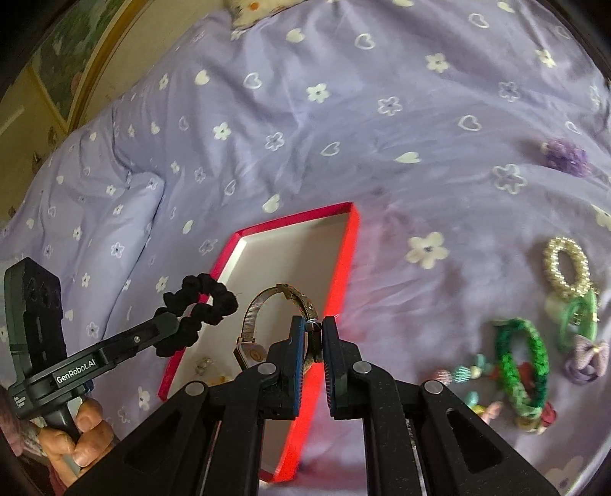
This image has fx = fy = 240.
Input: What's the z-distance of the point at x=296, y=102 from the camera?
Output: approx. 38.8 cm
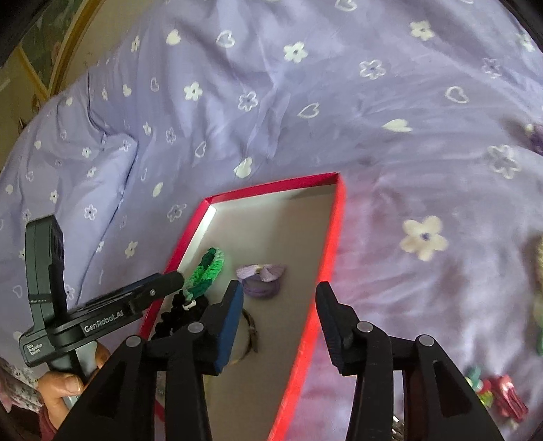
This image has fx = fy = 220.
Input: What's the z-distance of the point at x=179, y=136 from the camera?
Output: approx. 47.4 cm
